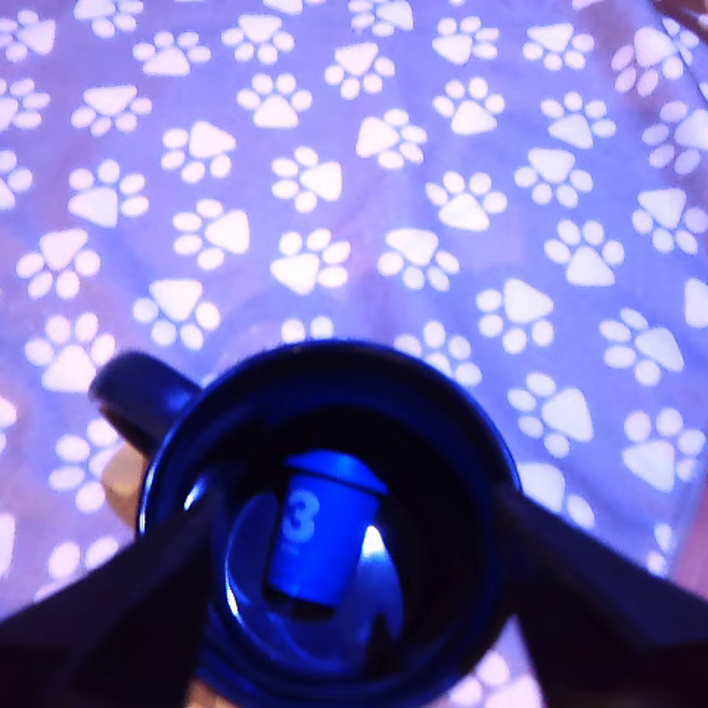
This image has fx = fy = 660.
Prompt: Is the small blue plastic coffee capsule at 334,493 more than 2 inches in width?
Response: no

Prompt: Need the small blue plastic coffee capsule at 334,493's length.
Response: 2 inches

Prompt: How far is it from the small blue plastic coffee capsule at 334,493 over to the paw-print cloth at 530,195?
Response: 7 inches

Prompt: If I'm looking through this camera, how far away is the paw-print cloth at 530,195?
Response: 11 inches

